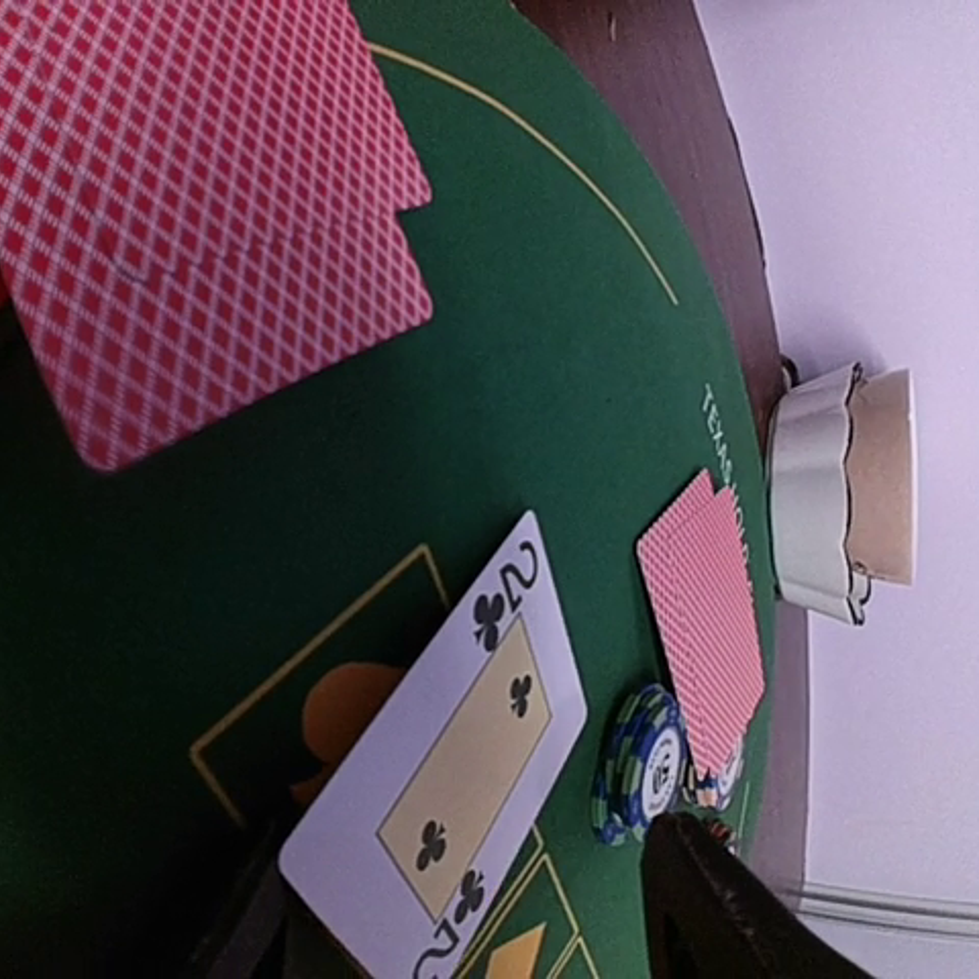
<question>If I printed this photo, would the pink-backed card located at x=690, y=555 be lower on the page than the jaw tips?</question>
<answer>No.</answer>
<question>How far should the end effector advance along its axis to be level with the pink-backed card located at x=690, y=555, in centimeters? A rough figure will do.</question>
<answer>12 centimeters.</answer>
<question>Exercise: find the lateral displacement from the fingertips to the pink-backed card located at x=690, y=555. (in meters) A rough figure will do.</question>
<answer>Right: 0.07 meters.</answer>
